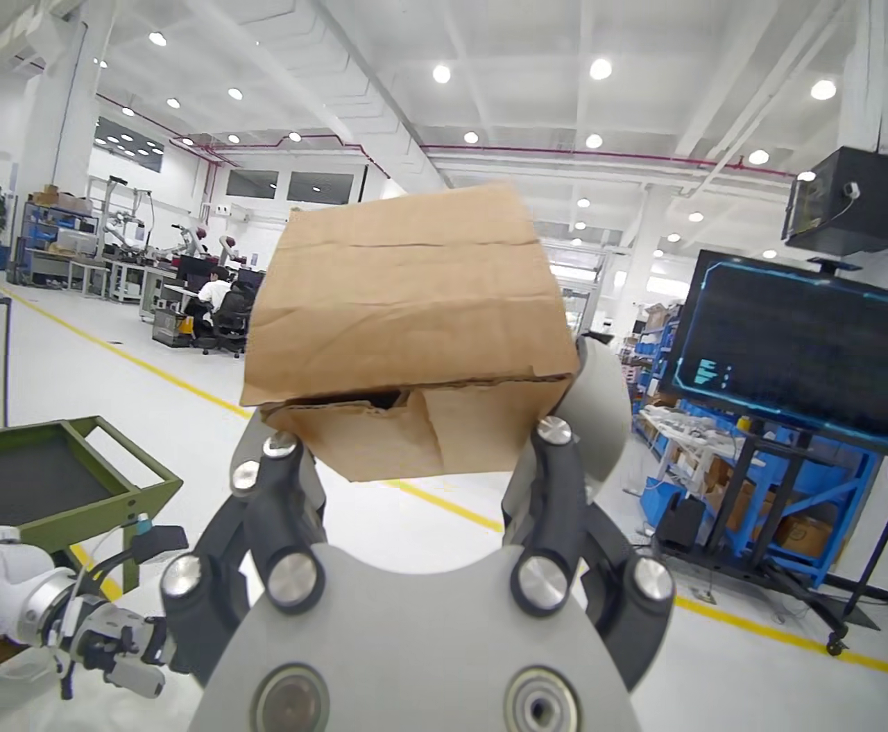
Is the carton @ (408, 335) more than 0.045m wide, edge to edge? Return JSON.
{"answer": true}
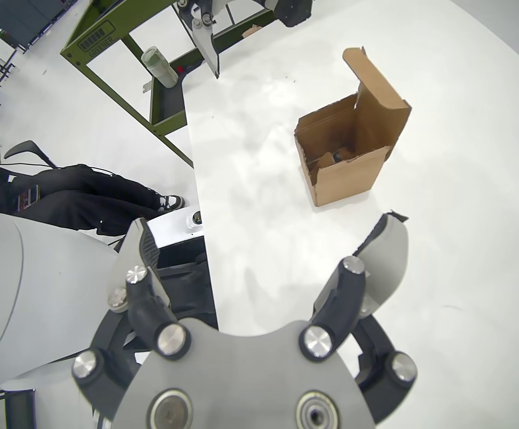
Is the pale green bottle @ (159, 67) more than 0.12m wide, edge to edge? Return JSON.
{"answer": false}
